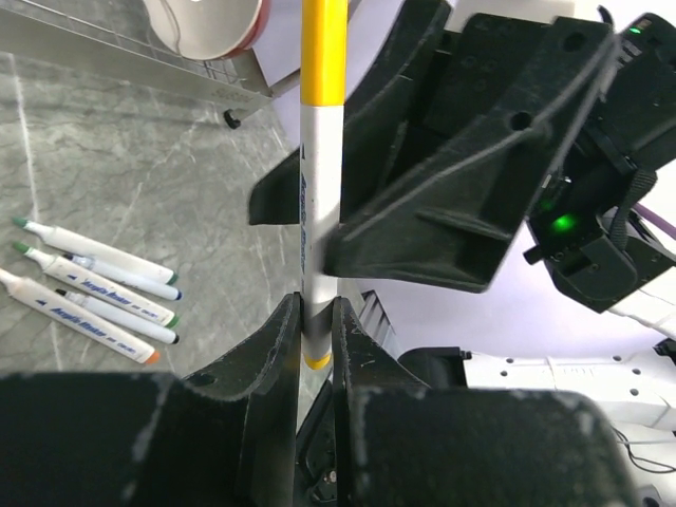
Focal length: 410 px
<question>From the camera's point of view, is the point at x=623, y=44 more than 10cm away? Return a boolean.</question>
<answer>true</answer>
<question>Could you estimate how far the point at x=512, y=481 is from the camera in cm?</question>
<answer>approximately 2.9cm</answer>
<question>Depth to the point at x=250, y=483, please. In cm, please.</question>
<answer>approximately 6.9cm</answer>
<question>Tell me the distance from the viewpoint to the point at x=496, y=190. In cm, please.</question>
<answer>approximately 15.2cm</answer>
